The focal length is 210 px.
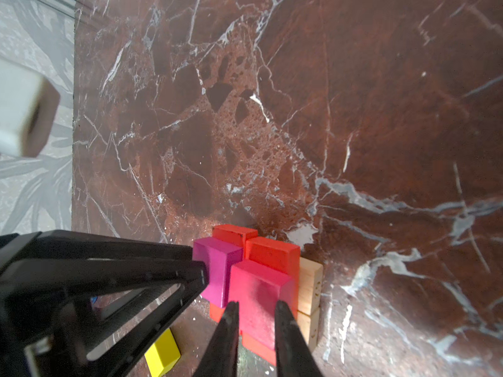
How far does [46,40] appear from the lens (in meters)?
0.489

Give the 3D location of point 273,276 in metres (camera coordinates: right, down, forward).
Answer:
(0.010, 0.040, 0.104)

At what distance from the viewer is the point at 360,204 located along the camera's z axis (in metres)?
0.116

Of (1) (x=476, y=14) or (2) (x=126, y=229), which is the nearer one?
(1) (x=476, y=14)

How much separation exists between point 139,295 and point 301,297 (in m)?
0.099

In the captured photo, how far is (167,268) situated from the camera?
0.110 m

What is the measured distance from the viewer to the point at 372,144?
4.44 inches

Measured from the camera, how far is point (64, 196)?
531mm

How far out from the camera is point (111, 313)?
0.127 m

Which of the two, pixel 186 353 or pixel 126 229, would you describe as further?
pixel 126 229

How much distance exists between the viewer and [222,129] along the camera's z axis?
0.183 m

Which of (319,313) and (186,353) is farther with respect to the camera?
(186,353)

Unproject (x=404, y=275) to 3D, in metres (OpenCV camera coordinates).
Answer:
(0.076, 0.040, 0.104)

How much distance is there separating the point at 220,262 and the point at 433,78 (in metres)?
0.135

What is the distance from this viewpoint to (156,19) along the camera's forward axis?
0.826ft

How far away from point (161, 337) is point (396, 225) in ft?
0.781

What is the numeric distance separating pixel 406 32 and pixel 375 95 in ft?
0.096
